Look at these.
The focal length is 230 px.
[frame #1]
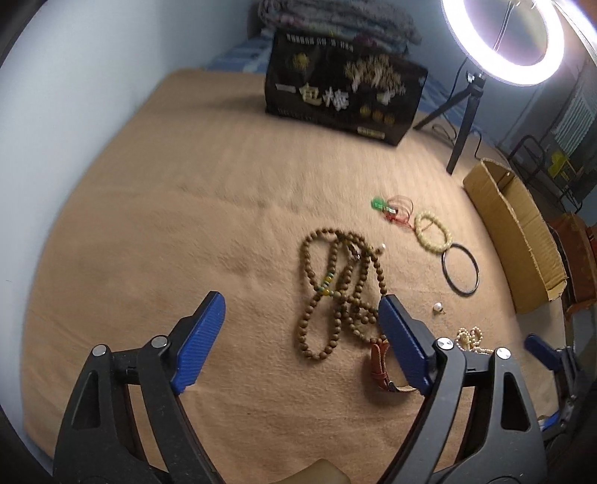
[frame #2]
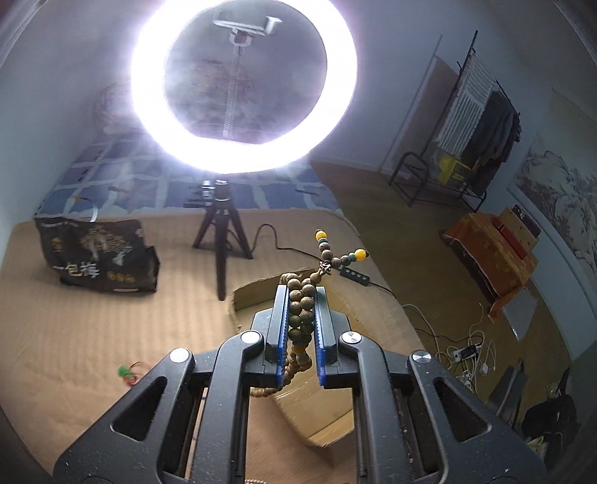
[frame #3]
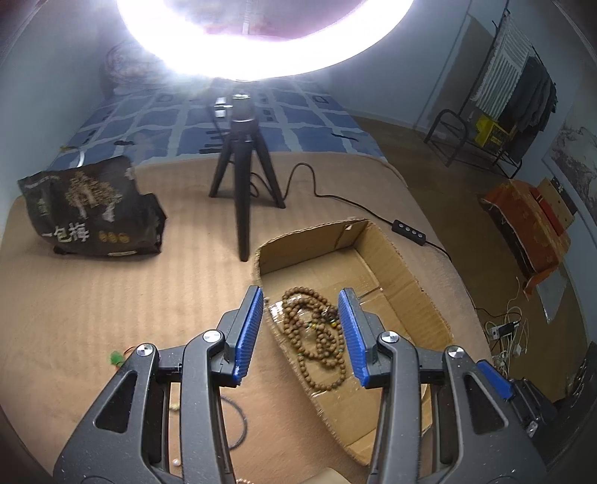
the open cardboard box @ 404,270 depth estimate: 10.5 inches.
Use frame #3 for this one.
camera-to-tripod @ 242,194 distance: 10.1 inches.
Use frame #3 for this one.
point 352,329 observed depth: 3.5 inches.
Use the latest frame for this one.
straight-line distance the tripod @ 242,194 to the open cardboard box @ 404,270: 8.6 inches.
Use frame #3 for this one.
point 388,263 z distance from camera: 11.3 inches.
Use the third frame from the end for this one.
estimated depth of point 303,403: 5.7 inches.
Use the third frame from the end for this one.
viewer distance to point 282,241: 8.5 inches.
